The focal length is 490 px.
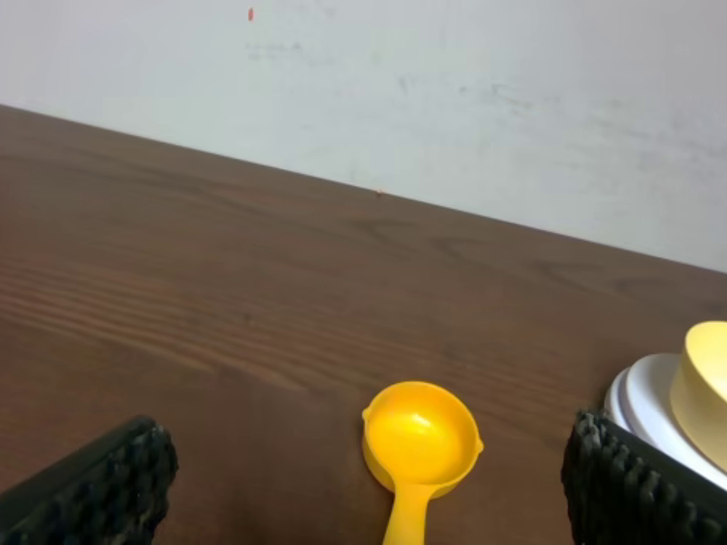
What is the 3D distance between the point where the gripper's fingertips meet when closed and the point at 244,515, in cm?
18.5

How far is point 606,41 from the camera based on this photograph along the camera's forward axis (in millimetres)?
506

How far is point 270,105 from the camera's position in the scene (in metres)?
0.579

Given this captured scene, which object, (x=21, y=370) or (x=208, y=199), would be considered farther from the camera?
(x=208, y=199)

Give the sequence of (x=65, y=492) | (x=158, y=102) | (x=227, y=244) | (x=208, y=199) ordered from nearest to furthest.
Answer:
(x=65, y=492), (x=227, y=244), (x=208, y=199), (x=158, y=102)

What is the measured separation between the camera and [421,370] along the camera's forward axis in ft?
1.173

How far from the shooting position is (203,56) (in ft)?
1.836

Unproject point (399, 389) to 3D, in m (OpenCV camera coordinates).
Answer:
(0.021, 0.069, 0.290)

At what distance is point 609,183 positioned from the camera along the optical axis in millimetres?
581

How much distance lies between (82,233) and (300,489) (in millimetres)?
299

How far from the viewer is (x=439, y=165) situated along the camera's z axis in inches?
23.29

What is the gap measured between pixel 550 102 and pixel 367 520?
1.562 ft

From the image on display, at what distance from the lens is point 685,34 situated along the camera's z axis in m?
0.496

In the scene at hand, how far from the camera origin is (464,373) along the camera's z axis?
365mm

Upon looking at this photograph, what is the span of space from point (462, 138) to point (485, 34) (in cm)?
11.2

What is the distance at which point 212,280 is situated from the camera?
1.313 ft

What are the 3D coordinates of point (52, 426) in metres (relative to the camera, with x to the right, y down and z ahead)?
(-0.169, 0.083, 0.268)

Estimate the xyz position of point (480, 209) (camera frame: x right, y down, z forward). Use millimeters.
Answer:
(147, -79, 614)

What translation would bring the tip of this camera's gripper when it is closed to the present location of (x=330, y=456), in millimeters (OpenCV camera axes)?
(-20, 72, 189)

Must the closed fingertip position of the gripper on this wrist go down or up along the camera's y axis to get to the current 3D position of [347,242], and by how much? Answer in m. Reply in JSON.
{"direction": "up", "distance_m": 0.063}

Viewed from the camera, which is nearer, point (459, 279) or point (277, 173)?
point (459, 279)

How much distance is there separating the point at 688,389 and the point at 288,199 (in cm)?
41.1

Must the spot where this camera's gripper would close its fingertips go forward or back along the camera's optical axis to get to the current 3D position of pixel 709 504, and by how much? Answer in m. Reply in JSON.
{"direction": "back", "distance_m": 0.034}

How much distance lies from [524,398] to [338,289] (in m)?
0.172

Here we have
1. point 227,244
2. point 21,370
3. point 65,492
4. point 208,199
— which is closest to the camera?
point 65,492

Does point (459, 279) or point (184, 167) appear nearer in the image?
point (459, 279)

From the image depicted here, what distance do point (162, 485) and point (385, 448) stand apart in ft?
0.670
